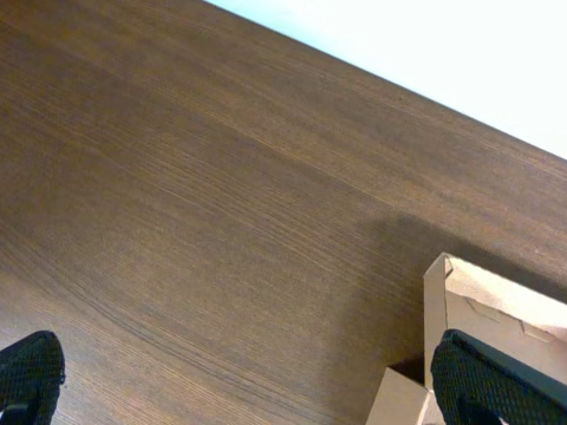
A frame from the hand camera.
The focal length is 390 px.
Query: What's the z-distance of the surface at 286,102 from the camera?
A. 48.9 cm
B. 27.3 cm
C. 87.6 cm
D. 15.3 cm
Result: A
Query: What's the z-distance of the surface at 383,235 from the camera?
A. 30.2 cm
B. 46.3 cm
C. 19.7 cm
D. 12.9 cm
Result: B
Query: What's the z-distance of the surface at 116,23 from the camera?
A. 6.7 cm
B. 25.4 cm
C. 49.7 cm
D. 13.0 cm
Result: C
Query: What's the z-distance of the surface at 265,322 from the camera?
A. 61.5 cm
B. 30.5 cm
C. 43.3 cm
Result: C
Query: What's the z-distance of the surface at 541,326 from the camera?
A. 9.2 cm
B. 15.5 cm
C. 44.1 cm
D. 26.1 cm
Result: C
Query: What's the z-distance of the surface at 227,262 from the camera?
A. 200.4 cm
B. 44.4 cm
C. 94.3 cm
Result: B
